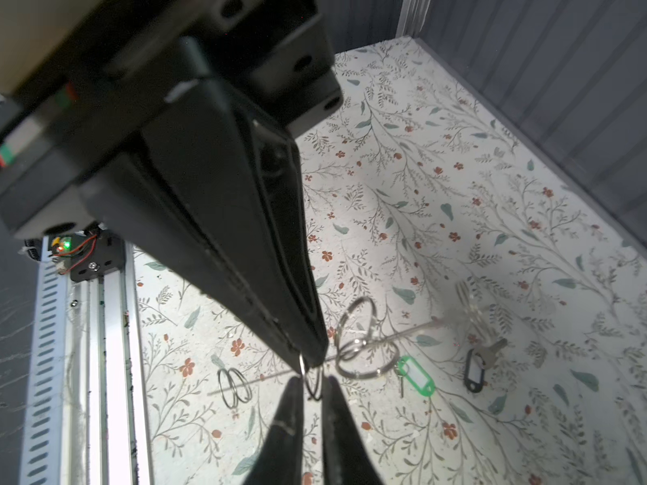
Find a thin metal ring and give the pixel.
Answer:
(313, 384)

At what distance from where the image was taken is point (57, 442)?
297mm

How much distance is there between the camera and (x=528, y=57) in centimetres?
51.0

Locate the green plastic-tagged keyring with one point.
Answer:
(415, 380)

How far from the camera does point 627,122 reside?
0.422 meters

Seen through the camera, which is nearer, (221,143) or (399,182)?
(221,143)

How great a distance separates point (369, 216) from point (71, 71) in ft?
1.332

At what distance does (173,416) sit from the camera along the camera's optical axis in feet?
1.031

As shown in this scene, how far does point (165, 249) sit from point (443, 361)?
1.196ft

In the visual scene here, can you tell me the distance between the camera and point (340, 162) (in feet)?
1.625

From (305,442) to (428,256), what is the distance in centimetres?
28.1

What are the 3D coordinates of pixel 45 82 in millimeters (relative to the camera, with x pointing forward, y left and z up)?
(62, 67, 36)

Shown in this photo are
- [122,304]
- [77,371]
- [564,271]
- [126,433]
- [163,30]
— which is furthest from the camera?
[564,271]

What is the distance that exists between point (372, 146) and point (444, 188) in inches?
5.81

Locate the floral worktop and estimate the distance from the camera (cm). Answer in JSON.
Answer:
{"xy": [485, 210], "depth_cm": 45.4}

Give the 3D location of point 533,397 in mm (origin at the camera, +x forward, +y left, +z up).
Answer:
(335, -247, -171)

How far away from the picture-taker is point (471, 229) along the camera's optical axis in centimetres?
43.7

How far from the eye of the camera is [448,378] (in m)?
0.341

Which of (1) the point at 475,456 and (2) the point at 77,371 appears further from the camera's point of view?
(2) the point at 77,371

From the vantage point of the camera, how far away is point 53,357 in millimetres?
336
